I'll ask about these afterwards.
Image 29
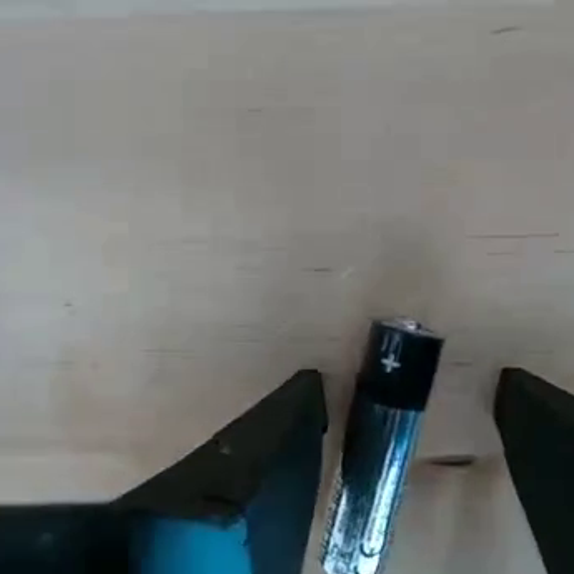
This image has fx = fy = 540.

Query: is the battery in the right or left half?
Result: right
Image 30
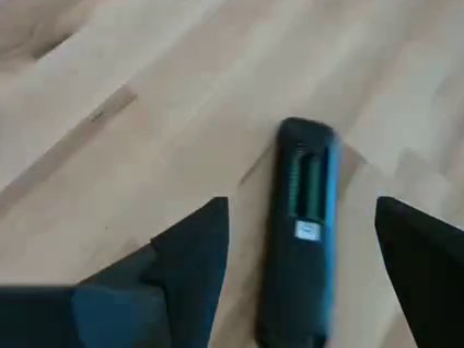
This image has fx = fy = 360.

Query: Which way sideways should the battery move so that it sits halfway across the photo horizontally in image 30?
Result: left
